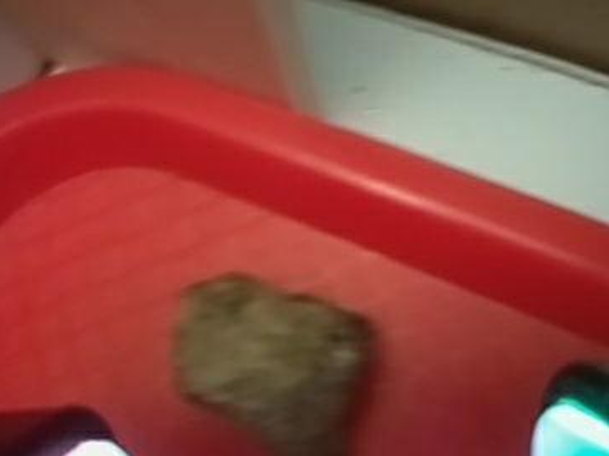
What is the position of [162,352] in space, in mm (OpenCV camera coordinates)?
(-29, 25, 112)

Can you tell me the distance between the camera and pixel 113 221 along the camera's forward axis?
12.3 centimetres

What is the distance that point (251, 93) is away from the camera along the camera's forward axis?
0.11 m

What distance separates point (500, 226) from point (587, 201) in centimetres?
3.1

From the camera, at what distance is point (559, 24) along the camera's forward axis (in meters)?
0.11

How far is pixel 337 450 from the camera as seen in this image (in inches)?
3.89

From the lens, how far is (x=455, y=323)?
105mm

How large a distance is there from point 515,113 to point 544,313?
4.5cm

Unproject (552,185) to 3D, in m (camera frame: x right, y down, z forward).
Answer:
(0.052, -0.009, 0.113)

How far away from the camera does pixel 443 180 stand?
0.318 ft

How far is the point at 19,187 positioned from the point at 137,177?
27 millimetres

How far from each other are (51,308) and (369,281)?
0.07 meters

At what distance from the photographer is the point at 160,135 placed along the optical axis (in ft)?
0.38

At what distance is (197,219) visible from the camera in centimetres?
12.0

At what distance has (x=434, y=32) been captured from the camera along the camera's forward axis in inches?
5.05

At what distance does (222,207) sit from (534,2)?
78 mm

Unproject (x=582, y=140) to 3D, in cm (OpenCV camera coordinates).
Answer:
(6.0, -1.9, 11.5)
